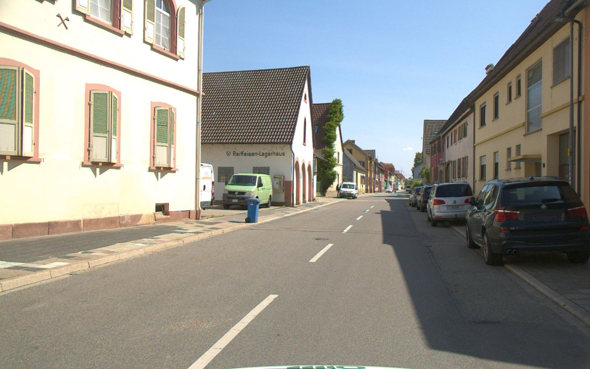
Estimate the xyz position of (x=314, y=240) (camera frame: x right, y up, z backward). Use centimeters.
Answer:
(41, -155, -1362)

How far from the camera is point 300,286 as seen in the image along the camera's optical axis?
7.46 m

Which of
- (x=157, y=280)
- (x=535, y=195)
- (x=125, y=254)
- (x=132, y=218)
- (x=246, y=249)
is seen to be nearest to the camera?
(x=157, y=280)

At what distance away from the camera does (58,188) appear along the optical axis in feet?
40.6

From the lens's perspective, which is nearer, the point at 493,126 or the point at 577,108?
the point at 577,108

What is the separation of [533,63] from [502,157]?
586 centimetres

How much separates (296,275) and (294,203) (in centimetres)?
2671

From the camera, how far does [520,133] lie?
21.8m

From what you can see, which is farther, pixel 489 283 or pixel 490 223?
pixel 490 223

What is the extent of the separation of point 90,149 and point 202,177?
7921 millimetres

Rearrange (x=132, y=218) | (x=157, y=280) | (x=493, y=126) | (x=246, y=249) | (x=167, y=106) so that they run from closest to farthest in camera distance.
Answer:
(x=157, y=280) < (x=246, y=249) < (x=132, y=218) < (x=167, y=106) < (x=493, y=126)

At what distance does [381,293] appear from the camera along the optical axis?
722cm

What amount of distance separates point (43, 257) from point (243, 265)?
3698 millimetres

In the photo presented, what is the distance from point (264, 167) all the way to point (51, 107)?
69.5ft

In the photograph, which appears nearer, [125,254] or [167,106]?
[125,254]

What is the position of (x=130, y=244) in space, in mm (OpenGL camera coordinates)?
(-3836, -1345, -11227)

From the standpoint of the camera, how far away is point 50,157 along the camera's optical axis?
12.1 meters

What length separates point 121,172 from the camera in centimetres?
1458

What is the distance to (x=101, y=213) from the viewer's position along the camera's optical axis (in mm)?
13835

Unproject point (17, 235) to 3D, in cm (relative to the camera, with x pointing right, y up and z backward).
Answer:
(-639, -115, -1124)

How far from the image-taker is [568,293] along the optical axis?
7.13m

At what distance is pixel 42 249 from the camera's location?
32.7 feet

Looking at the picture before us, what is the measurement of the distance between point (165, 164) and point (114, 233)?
368 cm
